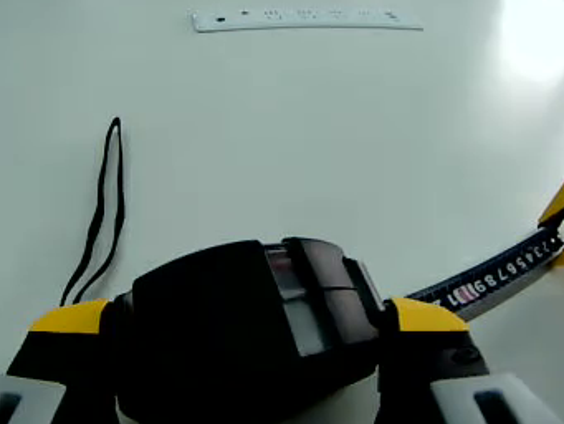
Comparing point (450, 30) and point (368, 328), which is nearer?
point (368, 328)

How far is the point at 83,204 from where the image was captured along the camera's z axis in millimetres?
180

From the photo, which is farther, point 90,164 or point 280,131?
point 280,131

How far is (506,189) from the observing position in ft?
0.745

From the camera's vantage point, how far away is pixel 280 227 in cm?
19.0

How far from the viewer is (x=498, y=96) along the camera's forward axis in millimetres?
312

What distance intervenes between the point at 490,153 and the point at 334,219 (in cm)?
16.0

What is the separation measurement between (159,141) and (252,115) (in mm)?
69

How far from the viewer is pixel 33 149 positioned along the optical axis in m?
0.198

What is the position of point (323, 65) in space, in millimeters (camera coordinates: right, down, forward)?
(39, -132, 297)

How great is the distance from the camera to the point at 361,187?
0.701ft

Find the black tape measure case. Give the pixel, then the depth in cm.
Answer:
(253, 330), 7.2 cm

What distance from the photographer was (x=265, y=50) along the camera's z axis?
303 mm

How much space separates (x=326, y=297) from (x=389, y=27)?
1.328ft

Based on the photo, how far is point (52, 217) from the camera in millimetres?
171

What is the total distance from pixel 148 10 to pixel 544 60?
0.619 m

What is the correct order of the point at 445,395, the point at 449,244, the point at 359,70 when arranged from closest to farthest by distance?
the point at 445,395 → the point at 449,244 → the point at 359,70

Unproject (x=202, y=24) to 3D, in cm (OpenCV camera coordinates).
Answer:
(-8.4, -19.7, 32.4)
